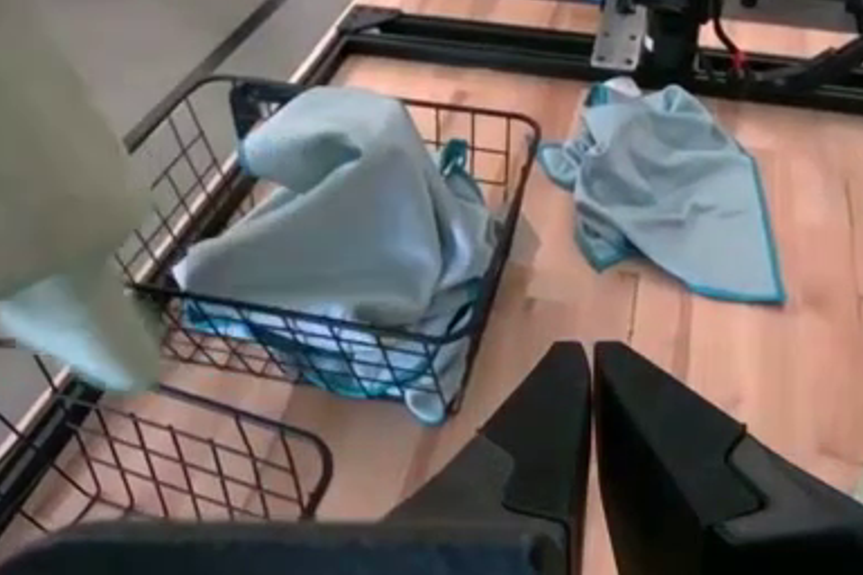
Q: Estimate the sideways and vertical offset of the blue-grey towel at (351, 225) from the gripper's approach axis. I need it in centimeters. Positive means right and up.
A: -11.4, -8.0
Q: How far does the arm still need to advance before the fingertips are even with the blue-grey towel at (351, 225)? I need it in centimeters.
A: 31.1
